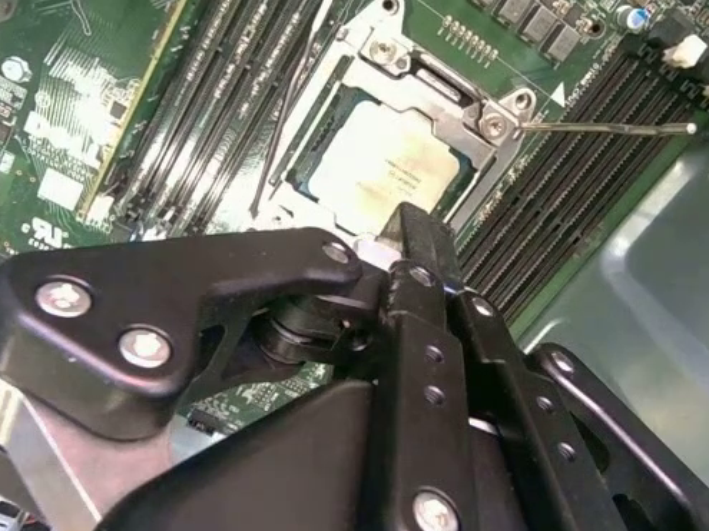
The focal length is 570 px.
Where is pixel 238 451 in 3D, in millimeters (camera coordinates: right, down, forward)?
(-14, 22, 67)

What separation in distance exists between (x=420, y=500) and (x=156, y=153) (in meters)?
0.172

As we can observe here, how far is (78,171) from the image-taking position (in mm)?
208

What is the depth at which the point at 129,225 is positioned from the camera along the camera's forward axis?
0.199 metres

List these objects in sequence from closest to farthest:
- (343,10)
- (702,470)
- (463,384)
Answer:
(463,384), (702,470), (343,10)

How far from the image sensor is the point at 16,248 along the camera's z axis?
8.71 inches

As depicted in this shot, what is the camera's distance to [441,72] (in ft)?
0.613

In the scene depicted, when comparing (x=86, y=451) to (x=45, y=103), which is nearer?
(x=86, y=451)

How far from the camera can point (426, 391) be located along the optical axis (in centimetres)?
8.3

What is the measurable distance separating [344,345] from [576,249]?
14.3cm

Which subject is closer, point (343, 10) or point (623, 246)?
point (343, 10)

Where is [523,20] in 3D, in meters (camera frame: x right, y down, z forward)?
(0.056, -0.081, 0.186)

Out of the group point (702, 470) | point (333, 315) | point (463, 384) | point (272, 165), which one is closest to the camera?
point (463, 384)

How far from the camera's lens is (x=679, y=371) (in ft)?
0.546

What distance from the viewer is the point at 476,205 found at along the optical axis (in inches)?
8.46

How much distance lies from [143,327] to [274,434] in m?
0.021

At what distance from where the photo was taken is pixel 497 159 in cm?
20.6

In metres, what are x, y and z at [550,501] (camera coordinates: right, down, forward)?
(0.026, 0.031, 0.073)

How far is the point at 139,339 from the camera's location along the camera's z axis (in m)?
0.070

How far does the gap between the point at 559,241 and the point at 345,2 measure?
12.0 centimetres

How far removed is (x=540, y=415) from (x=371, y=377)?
0.028 m

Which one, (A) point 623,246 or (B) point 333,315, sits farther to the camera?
(A) point 623,246

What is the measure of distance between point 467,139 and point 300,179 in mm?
61
